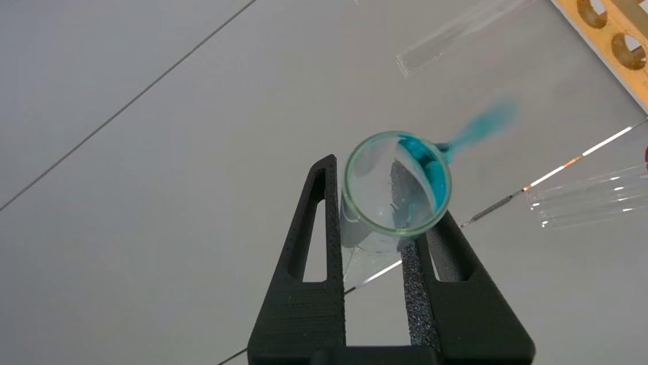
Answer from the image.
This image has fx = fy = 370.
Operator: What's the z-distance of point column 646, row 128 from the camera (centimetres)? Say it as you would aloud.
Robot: thirty-six centimetres
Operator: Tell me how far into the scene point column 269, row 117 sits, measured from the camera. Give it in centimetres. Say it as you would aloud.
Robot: forty-nine centimetres
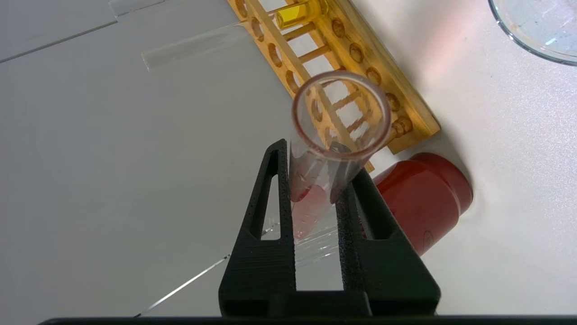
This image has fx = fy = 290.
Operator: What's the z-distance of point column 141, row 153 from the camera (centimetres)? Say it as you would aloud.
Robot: forty-one centimetres
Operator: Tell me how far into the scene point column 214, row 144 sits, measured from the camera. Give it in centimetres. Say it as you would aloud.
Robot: forty-four centimetres
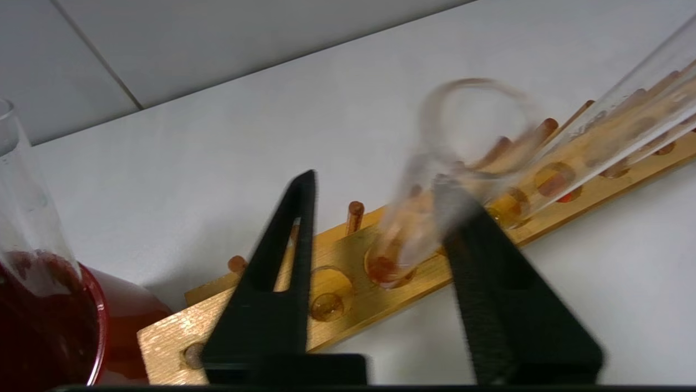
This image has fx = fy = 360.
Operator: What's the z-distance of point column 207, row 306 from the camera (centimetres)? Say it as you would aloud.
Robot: fourteen centimetres
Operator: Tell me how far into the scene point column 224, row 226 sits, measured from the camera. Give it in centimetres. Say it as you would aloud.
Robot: twenty-five centimetres
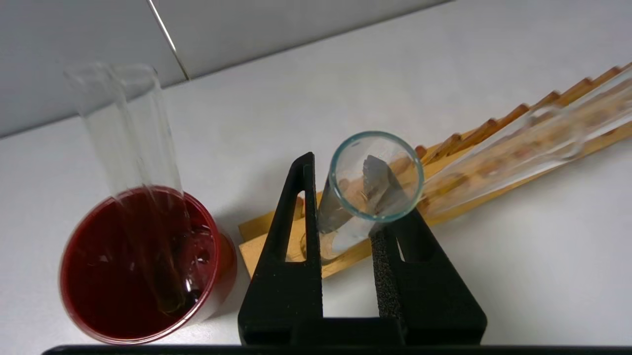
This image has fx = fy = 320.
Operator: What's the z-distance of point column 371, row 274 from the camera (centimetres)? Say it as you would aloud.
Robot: twenty-six centimetres
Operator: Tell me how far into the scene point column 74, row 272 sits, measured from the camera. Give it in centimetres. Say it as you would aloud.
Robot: eighteen centimetres
